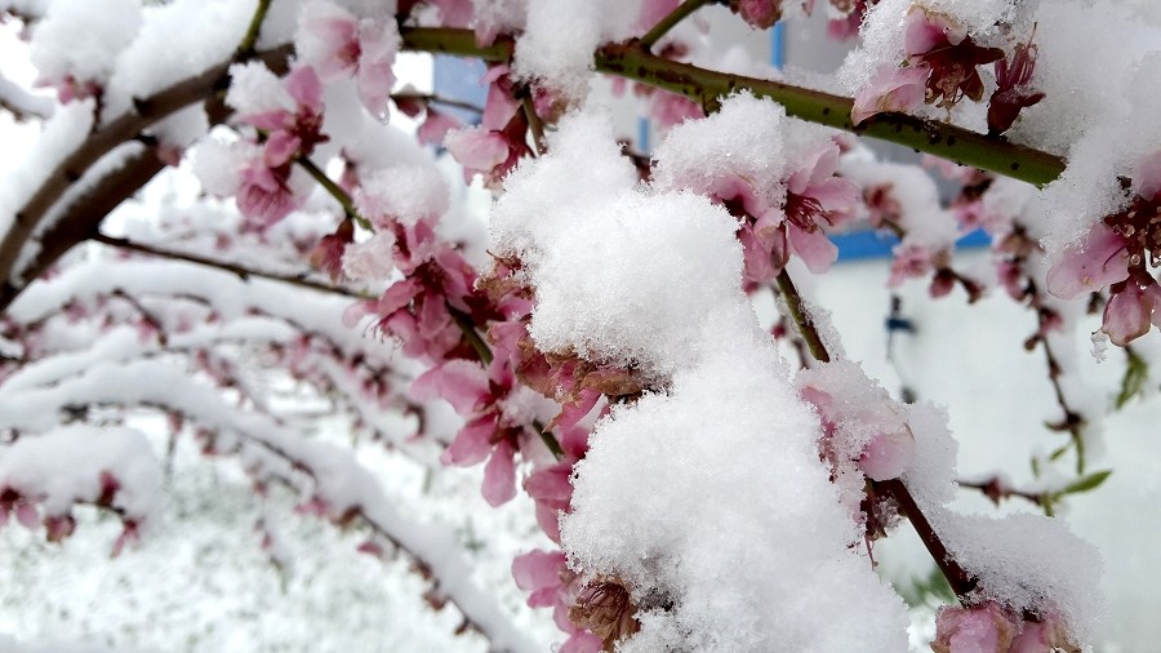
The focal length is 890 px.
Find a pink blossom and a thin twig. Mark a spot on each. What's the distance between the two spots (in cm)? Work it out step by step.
Pink blossom: at (817, 207), depth ~ 21.7 cm
Thin twig: at (892, 484), depth ~ 18.4 cm
Gap across the image ~ 6.2 cm
Depth gap = 21.7 - 18.4 = 3.3 cm
Total distance = sqrt(gap across the image**2 + depth gap**2) = sqrt(6.2**2 + 3.3**2) = 7.0 cm
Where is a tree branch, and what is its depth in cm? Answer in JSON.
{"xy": [783, 94], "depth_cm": 20.3}
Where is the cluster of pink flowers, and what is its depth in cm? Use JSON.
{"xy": [948, 72], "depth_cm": 17.4}
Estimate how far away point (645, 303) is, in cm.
16.6
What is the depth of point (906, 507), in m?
0.183
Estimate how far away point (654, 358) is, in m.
0.166
